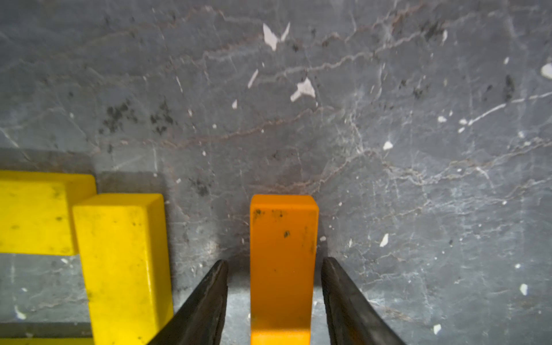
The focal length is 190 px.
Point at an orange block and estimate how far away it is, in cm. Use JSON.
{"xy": [283, 227], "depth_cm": 7.7}
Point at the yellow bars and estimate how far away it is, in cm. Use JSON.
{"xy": [122, 254], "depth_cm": 7.9}
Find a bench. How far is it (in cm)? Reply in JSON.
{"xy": [388, 149], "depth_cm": 8.9}
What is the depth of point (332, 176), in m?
0.090
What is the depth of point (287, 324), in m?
0.084
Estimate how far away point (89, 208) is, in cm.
7.6
